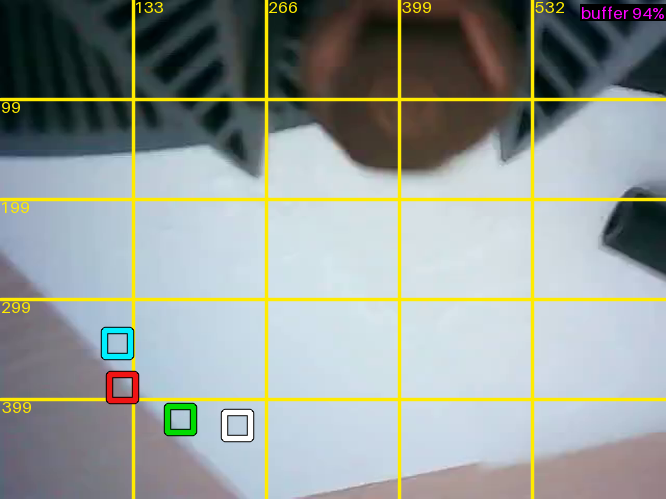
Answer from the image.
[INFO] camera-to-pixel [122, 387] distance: 8.2 in
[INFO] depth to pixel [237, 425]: 8.4 in
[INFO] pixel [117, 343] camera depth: 8.5 in
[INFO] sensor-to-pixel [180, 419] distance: 8.2 in
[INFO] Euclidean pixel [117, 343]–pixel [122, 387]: 0.8 in
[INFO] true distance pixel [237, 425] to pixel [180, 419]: 1.0 in
